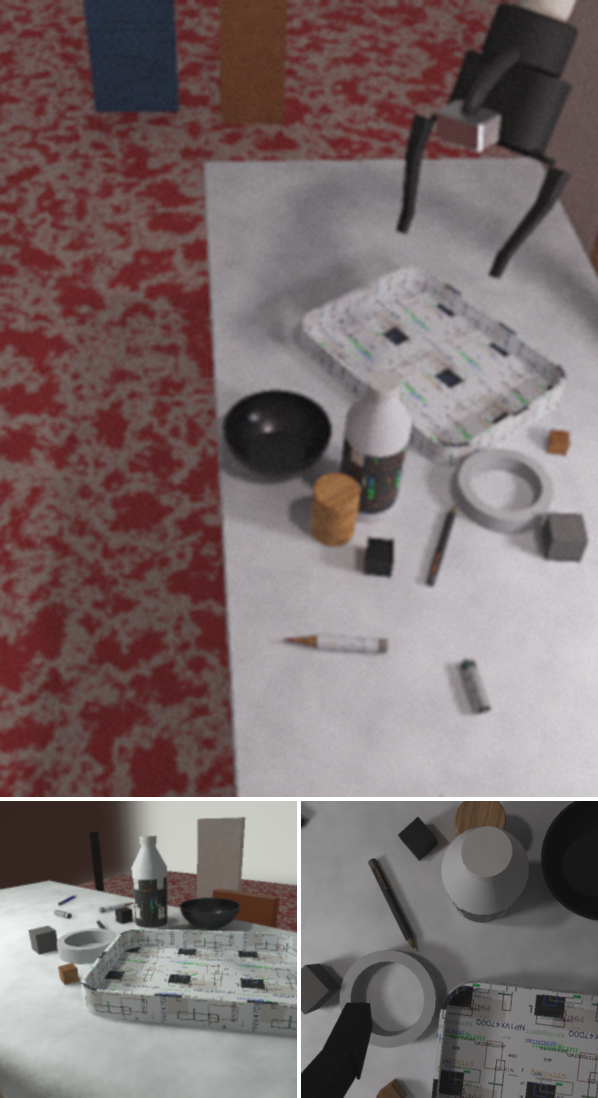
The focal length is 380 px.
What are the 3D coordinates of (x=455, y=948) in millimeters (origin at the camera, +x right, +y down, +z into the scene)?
(6, -1, 404)

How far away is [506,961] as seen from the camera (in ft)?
1.315

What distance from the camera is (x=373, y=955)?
386 mm

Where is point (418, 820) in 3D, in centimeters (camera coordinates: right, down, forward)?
(-3.1, -12.8, 37.9)

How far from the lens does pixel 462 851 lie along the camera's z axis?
229 millimetres

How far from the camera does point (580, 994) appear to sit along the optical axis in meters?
0.363

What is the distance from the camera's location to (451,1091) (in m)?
0.403

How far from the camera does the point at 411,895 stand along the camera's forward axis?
407 mm

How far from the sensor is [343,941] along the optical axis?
0.413 meters

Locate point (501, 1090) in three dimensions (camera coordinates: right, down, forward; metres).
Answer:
(0.054, 0.146, 0.399)

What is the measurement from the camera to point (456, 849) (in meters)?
0.266

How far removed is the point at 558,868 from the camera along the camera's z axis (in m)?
0.389
